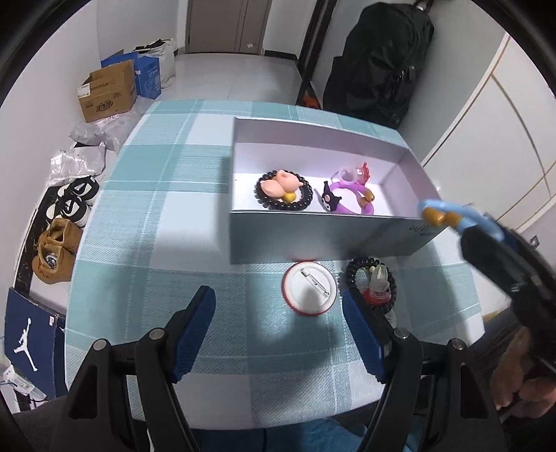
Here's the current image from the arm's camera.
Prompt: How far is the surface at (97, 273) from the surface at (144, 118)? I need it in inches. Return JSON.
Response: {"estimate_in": 8.8}

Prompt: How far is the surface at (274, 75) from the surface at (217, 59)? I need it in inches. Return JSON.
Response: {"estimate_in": 25.5}

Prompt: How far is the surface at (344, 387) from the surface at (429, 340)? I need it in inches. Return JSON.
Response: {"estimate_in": 3.9}

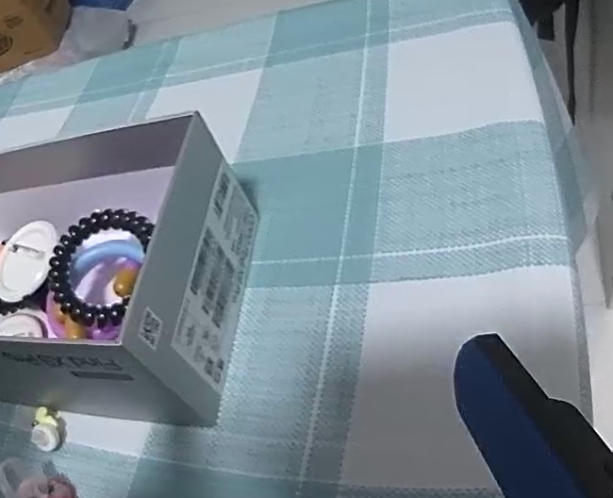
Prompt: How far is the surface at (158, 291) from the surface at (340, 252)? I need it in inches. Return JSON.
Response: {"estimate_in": 3.2}

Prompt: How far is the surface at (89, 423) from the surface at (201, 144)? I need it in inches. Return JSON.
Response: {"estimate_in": 4.6}

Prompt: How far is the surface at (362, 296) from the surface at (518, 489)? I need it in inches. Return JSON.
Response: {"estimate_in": 5.1}

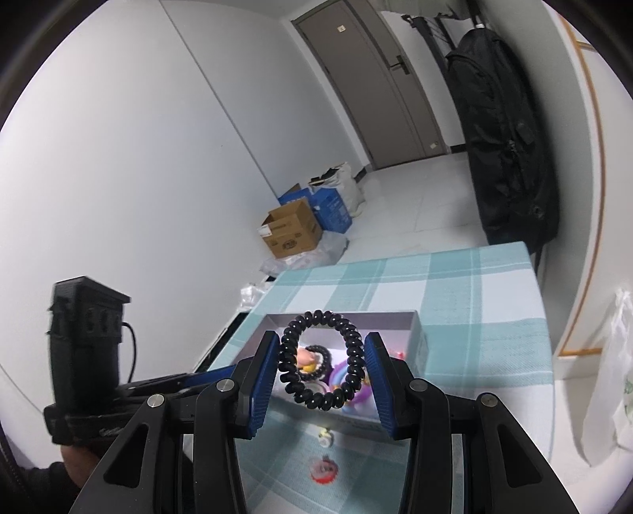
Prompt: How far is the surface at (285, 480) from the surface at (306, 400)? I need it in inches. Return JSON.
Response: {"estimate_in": 5.7}

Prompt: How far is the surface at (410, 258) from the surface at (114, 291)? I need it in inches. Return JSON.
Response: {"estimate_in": 14.5}

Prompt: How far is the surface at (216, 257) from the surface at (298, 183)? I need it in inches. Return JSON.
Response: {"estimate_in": 32.5}

